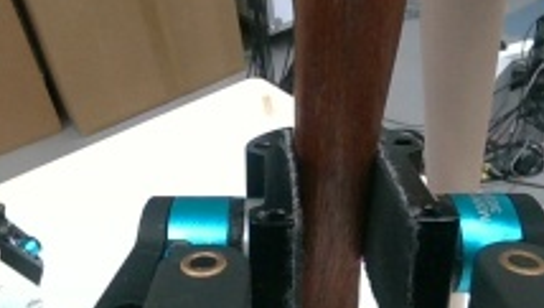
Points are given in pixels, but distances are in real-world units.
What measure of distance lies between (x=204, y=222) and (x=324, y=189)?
0.069 ft

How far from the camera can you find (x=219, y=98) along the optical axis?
828 mm

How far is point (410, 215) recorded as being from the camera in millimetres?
78

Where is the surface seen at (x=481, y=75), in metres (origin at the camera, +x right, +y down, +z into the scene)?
(0.052, -0.020, 0.138)

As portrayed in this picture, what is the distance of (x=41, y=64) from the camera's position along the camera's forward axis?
2.052 metres

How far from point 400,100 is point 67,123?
4.197 feet

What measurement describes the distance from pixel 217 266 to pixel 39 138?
2203 millimetres

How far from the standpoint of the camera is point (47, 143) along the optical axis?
6.836 feet

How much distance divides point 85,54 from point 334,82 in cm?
202.4

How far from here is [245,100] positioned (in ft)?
2.724

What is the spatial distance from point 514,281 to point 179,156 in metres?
0.656

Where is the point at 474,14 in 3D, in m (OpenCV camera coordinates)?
(0.047, -0.032, 0.127)

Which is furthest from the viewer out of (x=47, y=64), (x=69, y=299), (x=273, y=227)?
(x=47, y=64)

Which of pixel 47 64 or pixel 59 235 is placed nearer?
pixel 59 235

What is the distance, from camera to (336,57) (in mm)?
82

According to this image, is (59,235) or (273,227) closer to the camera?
(273,227)

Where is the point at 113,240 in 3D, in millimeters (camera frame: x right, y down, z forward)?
(-169, 92, 590)

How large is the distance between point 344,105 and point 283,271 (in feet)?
0.089

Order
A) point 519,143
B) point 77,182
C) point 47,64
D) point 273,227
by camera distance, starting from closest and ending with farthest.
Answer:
point 273,227 < point 77,182 < point 519,143 < point 47,64

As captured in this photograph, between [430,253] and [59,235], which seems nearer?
[430,253]

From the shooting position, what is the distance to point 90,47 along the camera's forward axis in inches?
77.26

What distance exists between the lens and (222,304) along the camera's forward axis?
6.2 centimetres

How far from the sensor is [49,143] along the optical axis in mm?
2082
